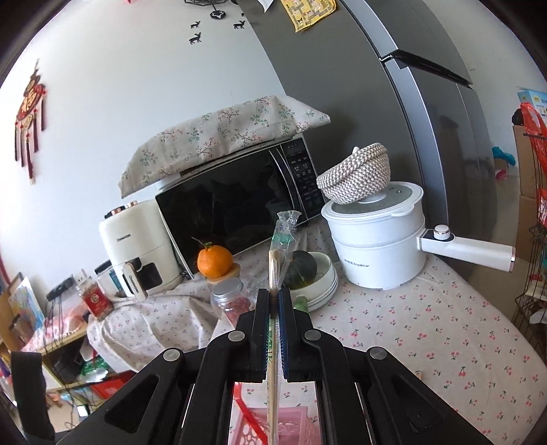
Query: How far off is pixel [289, 81] from pixel [289, 367]? (in centimeters) Format: JSON
Result: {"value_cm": 98.7}
Query: Quick one: pixel [417, 130] or pixel [106, 310], which is farther out from the camera? Format: JSON
Result: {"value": "pixel [106, 310]"}
Query: At what distance from the camera does pixel [156, 223] appear? (in centimeters) Format: JSON
Result: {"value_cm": 57.5}
Query: What's the camera depth reading for pixel [289, 367]? (in centimeters) Format: JSON
Result: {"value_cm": 6.6}
Query: pixel [260, 389] further from lens than pixel [289, 81]
Format: JSON
Result: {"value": false}
Query: Pixel [327, 247] is how far from the camera? (in centimeters) Format: JSON
Result: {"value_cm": 68.2}
